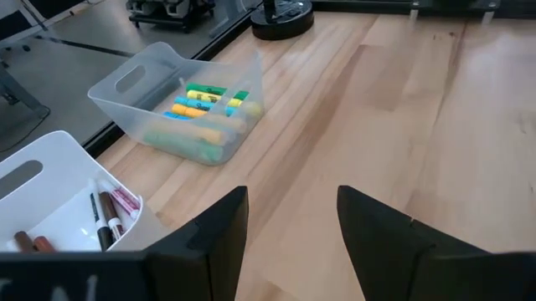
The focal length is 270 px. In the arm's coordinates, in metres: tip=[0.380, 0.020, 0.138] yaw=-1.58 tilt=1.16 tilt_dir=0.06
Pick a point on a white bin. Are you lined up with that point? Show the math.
White bin: at (50, 196)
Where the gripper would land, going straight down: below the picture
Gap right in the picture ≈ -0.289 m
Gap up in the picture ≈ 0.123 m
Picture right, in the arm's axes = (cos(yaw), sin(yaw)) = (cos(-1.58), sin(-1.58)) = (-0.009, -1.000)
Picture up, in the arm's axes = (-sin(yaw), cos(yaw)) = (1.000, -0.009)
Move = gap right * picture right + gap up * picture up = -0.289 * (-0.009, -1.000) + 0.123 * (1.000, -0.009) = (0.126, 0.288) m
Goal = tip + move = (0.380, 0.020) + (0.126, 0.288) = (0.506, 0.308) m
Distance to move = sqrt(0.126^2 + 0.288^2) = 0.314 m
Lined up (within 0.02 m)? 0.314 >= 0.02, so no
